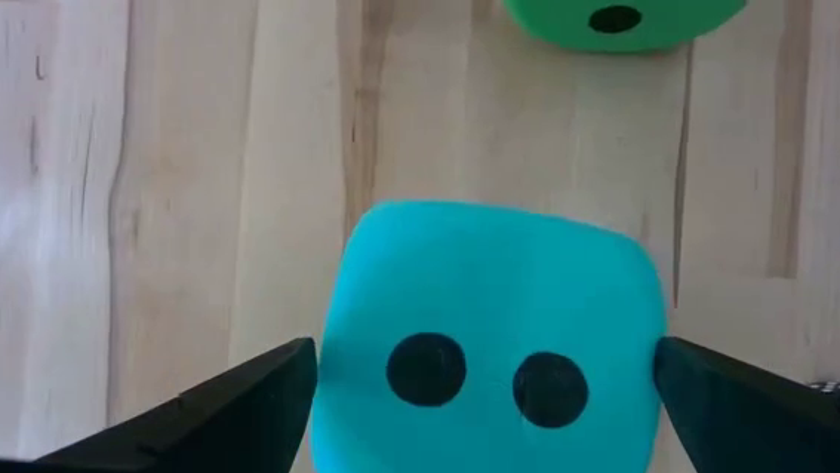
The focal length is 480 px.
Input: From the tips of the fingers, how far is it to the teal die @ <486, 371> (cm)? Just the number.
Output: 0.4
